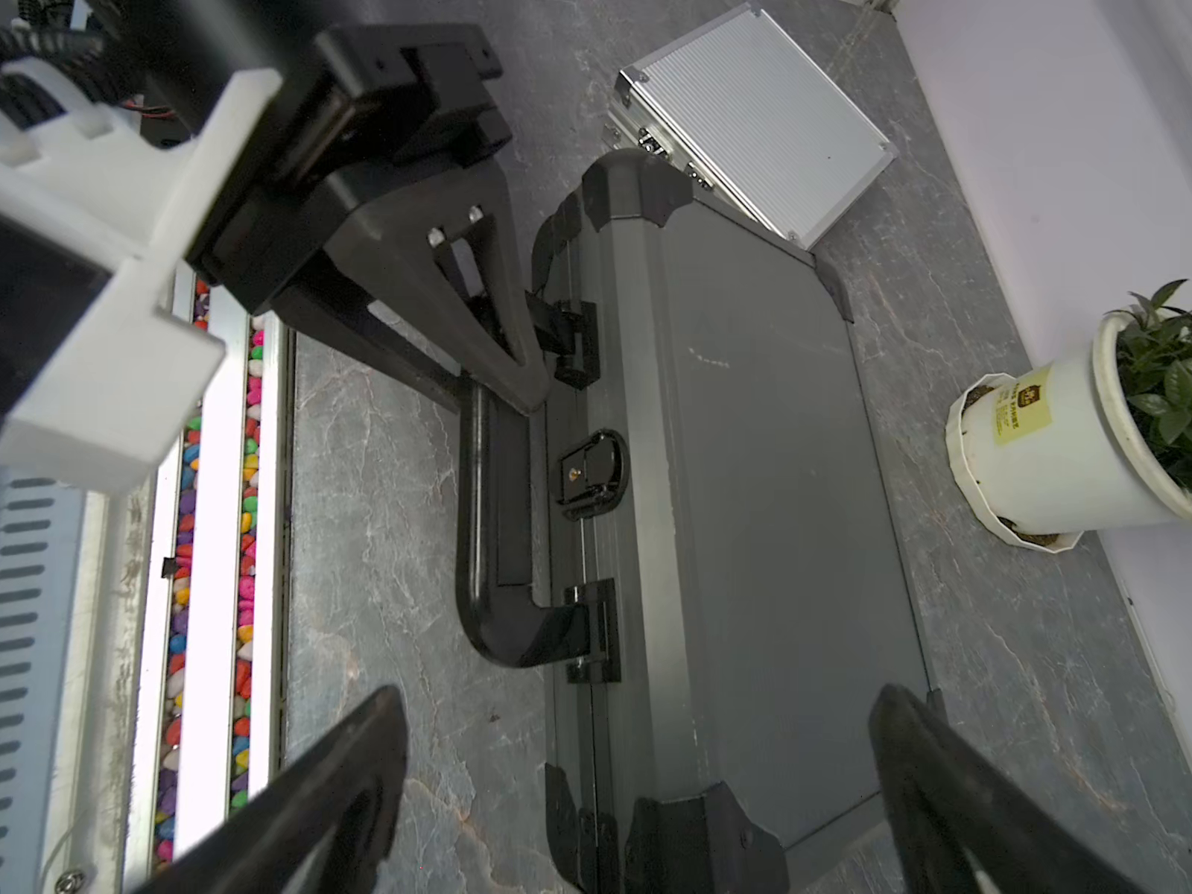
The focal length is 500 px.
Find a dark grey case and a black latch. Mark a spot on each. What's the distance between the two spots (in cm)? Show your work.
Dark grey case: at (733, 569), depth ≈ 21.3 cm
Black latch: at (594, 476), depth ≈ 20.7 cm
Difference across the image ≈ 6.9 cm
Depth difference = 21.3 − 20.7 = 0.6 cm
Total distance = √(difference across the image² + depth difference²) = √(6.9² + 0.6²) = 6.9 cm
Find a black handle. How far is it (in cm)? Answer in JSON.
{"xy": [524, 635], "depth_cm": 17.2}
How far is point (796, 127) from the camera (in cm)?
45.3
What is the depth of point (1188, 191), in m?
0.453
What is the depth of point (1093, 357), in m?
0.361
